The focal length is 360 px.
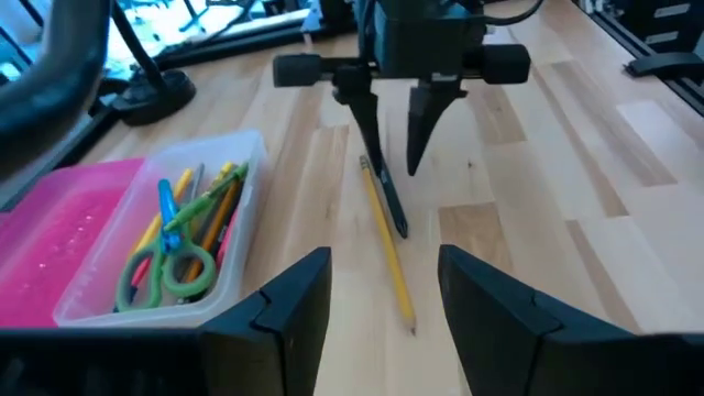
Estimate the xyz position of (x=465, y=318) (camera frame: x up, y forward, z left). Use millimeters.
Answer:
(-28, 85, -27)

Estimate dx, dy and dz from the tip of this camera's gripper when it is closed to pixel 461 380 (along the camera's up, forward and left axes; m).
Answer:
(-0.085, 0.098, -0.052)

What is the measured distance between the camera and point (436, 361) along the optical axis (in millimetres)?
217

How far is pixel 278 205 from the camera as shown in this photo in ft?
1.15

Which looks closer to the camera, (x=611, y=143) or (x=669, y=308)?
(x=669, y=308)

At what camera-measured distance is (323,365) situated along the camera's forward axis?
0.23 m

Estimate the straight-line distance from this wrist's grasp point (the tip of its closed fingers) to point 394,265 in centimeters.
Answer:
16.2

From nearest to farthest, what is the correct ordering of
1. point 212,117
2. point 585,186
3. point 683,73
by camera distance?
point 585,186
point 683,73
point 212,117

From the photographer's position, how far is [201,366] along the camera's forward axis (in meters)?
0.04

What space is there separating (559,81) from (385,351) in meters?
0.35

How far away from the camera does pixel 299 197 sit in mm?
351

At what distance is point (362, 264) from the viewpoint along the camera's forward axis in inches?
11.01

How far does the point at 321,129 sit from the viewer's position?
17.01 inches

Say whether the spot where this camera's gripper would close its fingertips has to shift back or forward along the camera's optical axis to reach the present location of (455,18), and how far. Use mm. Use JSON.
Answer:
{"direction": "forward", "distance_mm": 86}

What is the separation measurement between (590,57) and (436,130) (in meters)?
0.22

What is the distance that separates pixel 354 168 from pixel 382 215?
0.250 feet

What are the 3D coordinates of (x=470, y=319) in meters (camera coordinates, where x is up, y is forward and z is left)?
(-0.027, 0.083, -0.027)

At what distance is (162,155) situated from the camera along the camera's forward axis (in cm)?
39.6

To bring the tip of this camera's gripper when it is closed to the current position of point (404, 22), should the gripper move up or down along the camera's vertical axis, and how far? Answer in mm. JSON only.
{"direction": "up", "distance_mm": 117}

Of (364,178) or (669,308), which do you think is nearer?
(669,308)

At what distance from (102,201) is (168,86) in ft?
0.82

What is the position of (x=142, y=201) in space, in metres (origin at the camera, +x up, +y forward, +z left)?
(0.001, 0.362, 0.217)

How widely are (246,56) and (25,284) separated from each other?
0.50m

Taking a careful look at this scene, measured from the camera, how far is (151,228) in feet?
1.12

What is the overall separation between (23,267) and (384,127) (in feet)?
1.30

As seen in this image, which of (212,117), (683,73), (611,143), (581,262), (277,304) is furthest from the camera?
(212,117)

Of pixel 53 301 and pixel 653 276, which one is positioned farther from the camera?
pixel 53 301
